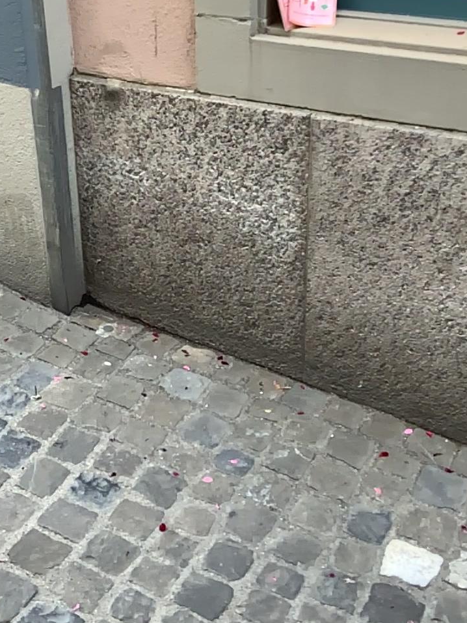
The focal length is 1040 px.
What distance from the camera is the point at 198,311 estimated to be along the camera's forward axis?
252cm

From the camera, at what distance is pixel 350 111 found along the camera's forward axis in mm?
2106

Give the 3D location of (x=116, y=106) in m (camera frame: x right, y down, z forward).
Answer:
(-0.27, -0.48, 2.37)

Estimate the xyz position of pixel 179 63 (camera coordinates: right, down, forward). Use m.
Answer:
(-0.12, -0.55, 2.25)

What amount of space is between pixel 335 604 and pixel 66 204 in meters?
1.14

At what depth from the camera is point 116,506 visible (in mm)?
2102

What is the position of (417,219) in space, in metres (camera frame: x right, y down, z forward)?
(0.38, -0.19, 2.14)

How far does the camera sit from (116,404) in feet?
7.75

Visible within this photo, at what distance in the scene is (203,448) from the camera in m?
2.26

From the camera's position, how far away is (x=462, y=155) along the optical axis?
2.04 meters

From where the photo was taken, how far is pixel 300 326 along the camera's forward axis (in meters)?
2.40

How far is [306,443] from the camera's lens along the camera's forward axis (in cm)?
230

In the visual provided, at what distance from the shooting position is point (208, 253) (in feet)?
7.98
